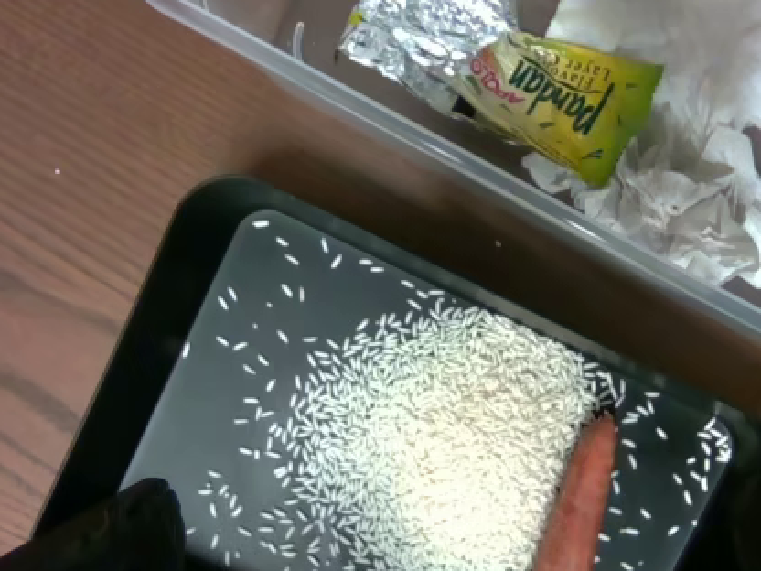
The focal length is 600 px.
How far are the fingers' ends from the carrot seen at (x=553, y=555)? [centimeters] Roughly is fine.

roughly 18 centimeters

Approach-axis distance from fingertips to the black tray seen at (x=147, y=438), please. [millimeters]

I'd say 139 millimeters.

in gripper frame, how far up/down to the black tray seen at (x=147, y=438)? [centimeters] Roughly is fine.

The gripper should go 10 centimeters down.

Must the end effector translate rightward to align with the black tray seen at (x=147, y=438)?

Nope

